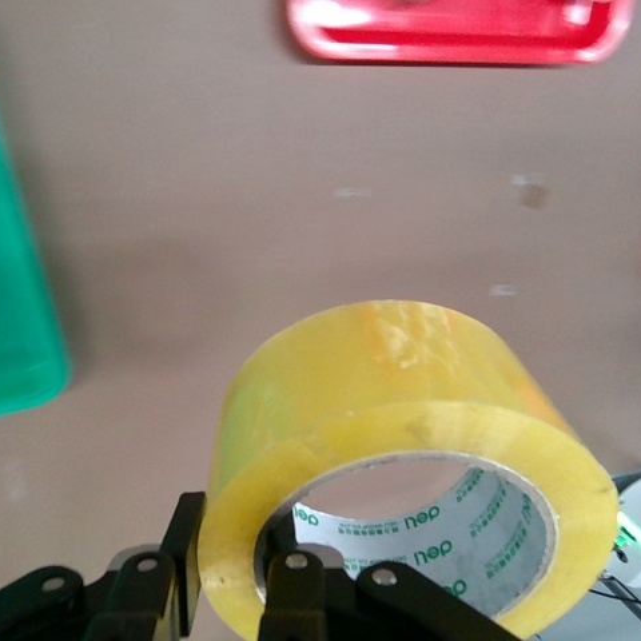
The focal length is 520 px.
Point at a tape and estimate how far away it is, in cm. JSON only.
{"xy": [363, 386], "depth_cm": 11.6}
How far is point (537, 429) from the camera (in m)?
0.113
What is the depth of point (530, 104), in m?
0.526
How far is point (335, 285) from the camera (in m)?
0.544
